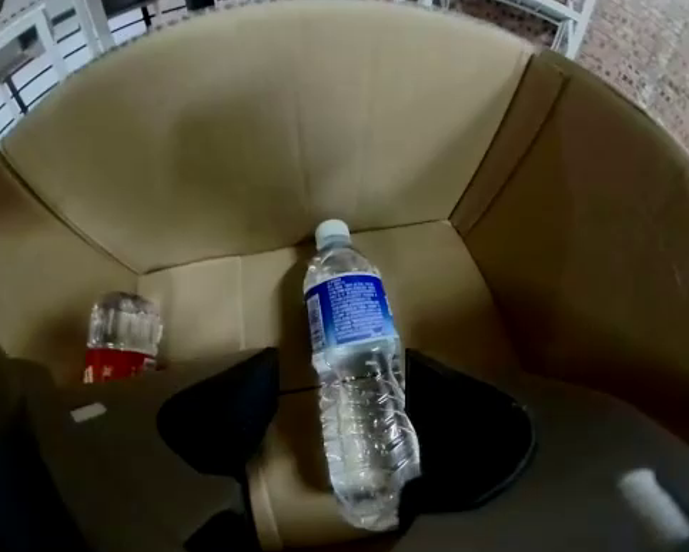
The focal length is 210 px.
Query: From this vantage point, how far off is the box at (236, 127)? I need it in inches. Reply in plain English.
Result: Depth: 3.7 in.
Query: From this vantage point, how far off is the spot at (280, 283)? I need it in inches. Reply in plain English.
Result: Depth: 7.6 in.
Query: From this vantage point, how far off is the spot at (525, 237)? I need it in inches. Reply in plain English.
Result: Depth: 5.5 in.
Query: From this vantage point, how far off is the spot at (217, 97)? I need it in inches. Reply in plain English.
Result: Depth: 3.0 in.
Query: From this vantage point, how far off is the spot at (263, 294)? I need it in inches. Reply in plain English.
Result: Depth: 7.4 in.
Query: From this vantage point, how far off is the spot at (504, 134)? I need it in inches. Reply in plain English.
Result: Depth: 4.9 in.
Query: distance camera the spot at (484, 119)
I need it in inches. Reply in plain English.
Result: It's 4.6 in away.
Query: Checking: how far is the box at (236, 127) from the spot at (217, 97)? I need it in inches. Reply in plain English.
Result: About 0.8 in.
